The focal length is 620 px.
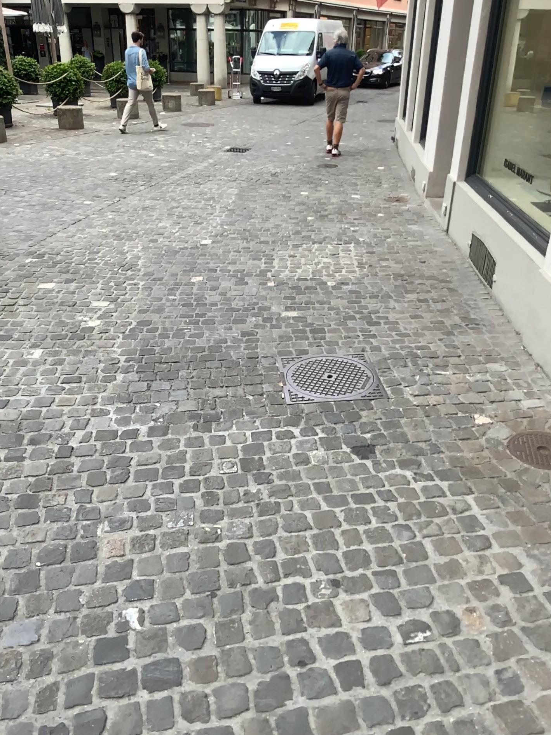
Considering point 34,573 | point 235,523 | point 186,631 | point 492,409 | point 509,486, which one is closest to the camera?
point 186,631

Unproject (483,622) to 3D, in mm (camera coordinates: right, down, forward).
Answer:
(621, 762, 1858)

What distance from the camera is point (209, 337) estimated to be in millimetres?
3723

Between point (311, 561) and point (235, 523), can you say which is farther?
point (235, 523)

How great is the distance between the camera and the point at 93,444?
2.71 m

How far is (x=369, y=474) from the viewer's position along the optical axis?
8.30 ft

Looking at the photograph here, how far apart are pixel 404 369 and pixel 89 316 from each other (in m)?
2.03

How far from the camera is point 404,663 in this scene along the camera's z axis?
1.73m

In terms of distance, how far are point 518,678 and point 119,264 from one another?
4075 millimetres

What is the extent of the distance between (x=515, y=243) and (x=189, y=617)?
3.09 m

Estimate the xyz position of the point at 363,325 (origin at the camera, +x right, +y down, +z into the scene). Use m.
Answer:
(0.55, -0.26, 3.86)

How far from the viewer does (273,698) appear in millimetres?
1649

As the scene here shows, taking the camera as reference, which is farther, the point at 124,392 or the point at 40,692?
the point at 124,392

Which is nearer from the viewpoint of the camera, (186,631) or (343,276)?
(186,631)

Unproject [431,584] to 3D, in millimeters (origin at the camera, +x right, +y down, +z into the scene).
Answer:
(498, 696, 1992)

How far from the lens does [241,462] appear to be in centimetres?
260

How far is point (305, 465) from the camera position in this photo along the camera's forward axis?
2578 mm

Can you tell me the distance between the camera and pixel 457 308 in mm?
4093

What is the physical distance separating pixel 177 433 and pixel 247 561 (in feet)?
2.85

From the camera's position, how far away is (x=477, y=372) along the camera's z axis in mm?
3306

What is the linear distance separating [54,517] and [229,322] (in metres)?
1.91

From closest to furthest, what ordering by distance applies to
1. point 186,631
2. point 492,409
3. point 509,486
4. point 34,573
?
point 186,631 → point 34,573 → point 509,486 → point 492,409

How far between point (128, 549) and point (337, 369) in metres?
1.61
